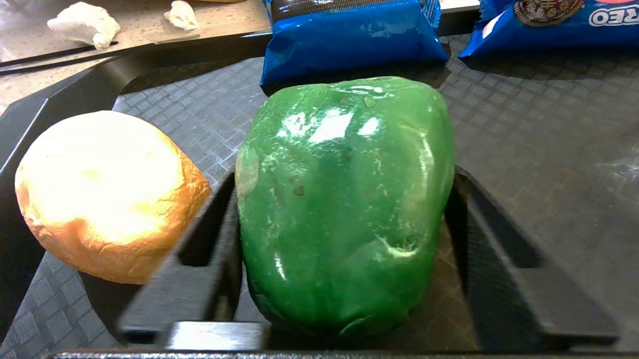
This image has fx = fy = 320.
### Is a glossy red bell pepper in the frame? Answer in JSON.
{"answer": false}

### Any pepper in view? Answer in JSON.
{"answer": true}

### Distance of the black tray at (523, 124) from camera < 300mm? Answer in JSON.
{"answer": true}

